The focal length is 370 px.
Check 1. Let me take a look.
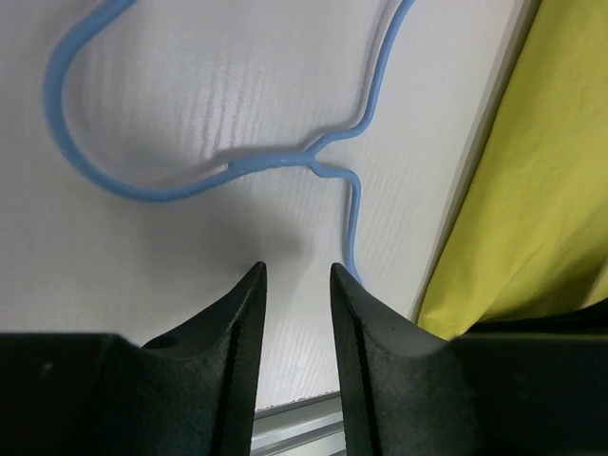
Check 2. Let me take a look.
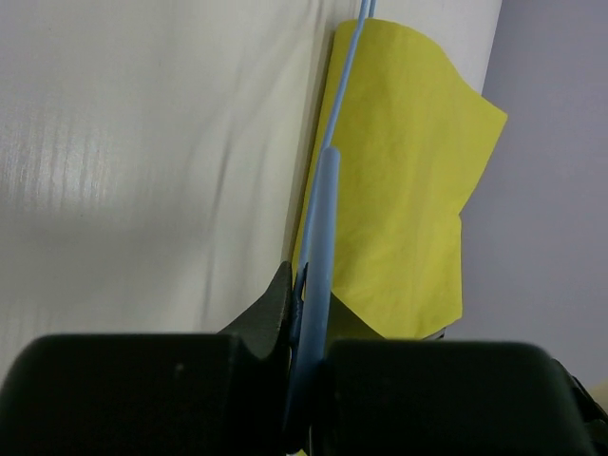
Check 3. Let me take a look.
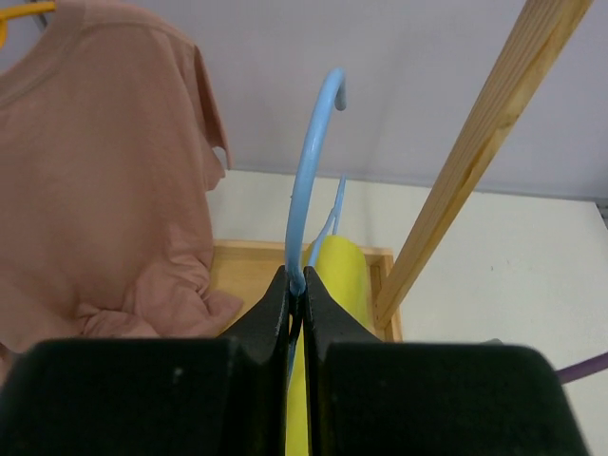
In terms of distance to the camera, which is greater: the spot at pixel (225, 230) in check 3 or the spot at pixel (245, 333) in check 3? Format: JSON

{"estimate": "spot at pixel (225, 230) in check 3"}

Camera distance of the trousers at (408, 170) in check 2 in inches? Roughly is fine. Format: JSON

{"estimate_in": 10}

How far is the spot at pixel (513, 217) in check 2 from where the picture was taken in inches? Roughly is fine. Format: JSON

{"estimate_in": 25}

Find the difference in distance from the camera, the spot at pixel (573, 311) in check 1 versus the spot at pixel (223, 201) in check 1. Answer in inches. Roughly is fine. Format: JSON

{"estimate_in": 4}

